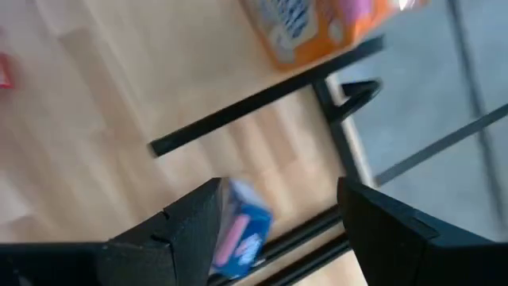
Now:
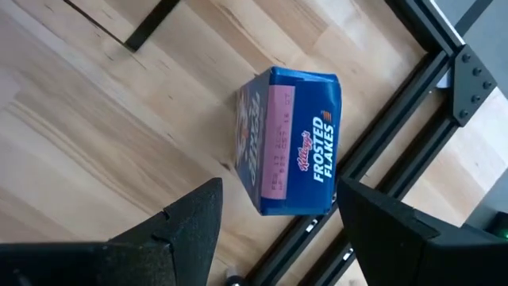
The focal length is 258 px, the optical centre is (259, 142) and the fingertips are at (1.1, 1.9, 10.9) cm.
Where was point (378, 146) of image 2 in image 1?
[298, 242]
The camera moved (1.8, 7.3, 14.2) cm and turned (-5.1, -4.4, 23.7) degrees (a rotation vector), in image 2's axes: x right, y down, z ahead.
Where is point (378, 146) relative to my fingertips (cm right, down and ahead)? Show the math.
Match in image 1: (298, 242)
Lens distortion: small
With the camera's turn undone = (298, 242) rotated by (5.1, 4.4, -23.7) degrees = (349, 191)
Shift in y = 191 - 146 = 45 px
Pixels from centre = 191 - 142 = 49 px
Depth = (focal length * move down - pixels from centre * move ahead) / shift = (258 * 7.3 - 49 * 14.2) / 45 = (1883.4 - 695.8) / 45 = 1187.6 / 45 = 26.4 cm
Right of the camera = (x - centre x) * depth / focal length = (378 - 259) * 26.4 / 258 = 12.2 cm
Down from the camera = (y - centre y) * depth / focal length = (146 - 142) * 26.4 / 258 = 0.4 cm
From the fingertips = (right, down, depth) - fingertips = (12.2, 0.4, 26.4) - (1.1, 1.9, 10.9) = (11.1, -1.5, 15.5) cm
If I closed now, would that point be between the fingertips? no
